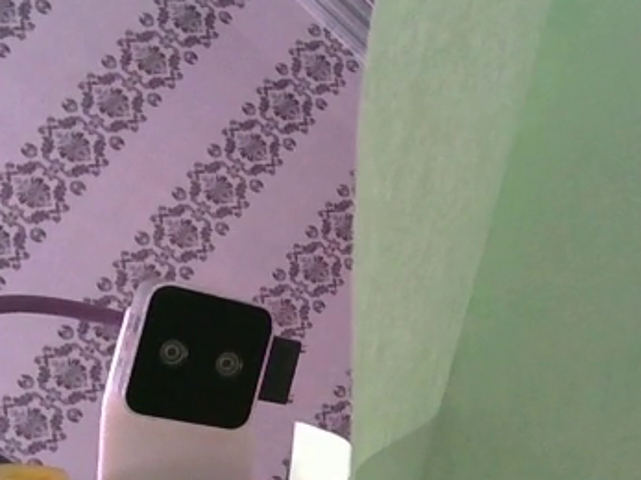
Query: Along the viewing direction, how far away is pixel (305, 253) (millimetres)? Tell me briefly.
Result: Along the camera's viewing axis, pixel (305, 253) is 802 millimetres out.
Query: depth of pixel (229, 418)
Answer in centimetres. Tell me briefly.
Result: Seen from the camera, pixel (229, 418) lies at a depth of 23.4 centimetres.
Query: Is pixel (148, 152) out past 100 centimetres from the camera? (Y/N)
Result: N.
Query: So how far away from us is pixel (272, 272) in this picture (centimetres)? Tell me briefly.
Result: Pixel (272, 272) sits 78.8 centimetres from the camera.
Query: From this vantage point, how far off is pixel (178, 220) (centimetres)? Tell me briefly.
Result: The z-distance from the camera to pixel (178, 220) is 76.2 centimetres.
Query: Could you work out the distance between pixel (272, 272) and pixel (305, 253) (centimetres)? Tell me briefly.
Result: Going straight from pixel (272, 272) to pixel (305, 253) covers 4.3 centimetres.
